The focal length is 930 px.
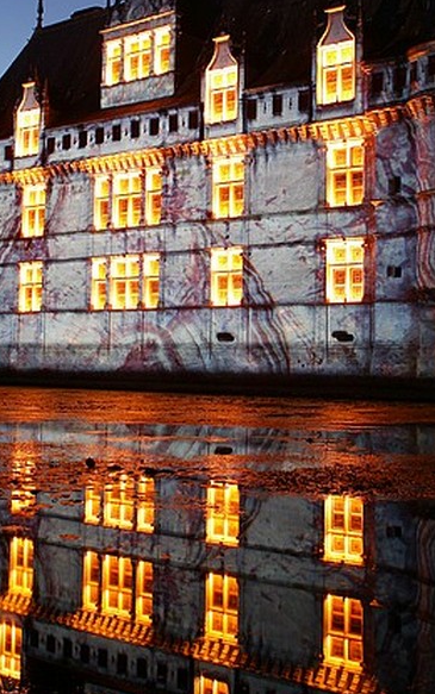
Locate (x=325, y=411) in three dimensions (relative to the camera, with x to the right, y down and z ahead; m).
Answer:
(2.61, 1.53, 22.58)

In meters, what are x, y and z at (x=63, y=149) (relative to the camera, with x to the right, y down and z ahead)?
(-6.55, -8.41, 39.04)

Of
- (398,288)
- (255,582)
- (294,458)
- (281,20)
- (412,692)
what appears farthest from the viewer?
(281,20)

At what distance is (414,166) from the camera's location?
29.1 m

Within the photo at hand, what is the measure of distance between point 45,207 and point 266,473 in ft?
104

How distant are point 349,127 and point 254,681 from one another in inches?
1106

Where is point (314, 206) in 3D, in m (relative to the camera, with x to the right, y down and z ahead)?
(3.30, -4.80, 31.35)

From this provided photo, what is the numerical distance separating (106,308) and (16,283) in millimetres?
5653

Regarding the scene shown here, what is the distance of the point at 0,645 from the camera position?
438 cm

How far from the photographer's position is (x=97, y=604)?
201 inches

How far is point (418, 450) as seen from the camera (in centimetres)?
1258

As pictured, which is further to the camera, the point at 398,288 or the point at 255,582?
the point at 398,288

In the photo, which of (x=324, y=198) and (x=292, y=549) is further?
(x=324, y=198)

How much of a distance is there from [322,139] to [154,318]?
9628 millimetres

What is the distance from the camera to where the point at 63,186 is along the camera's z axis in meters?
39.1

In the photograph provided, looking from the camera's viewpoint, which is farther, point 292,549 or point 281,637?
point 292,549

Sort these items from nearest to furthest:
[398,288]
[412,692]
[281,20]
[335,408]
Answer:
[412,692] < [335,408] < [398,288] < [281,20]

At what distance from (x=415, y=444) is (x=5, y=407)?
471 inches

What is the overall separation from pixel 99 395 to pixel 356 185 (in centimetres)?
1094

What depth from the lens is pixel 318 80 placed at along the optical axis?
102 feet

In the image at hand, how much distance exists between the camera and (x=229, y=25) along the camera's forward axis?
36.3m

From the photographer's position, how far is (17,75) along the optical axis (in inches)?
1810

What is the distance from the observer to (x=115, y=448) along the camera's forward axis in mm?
12796
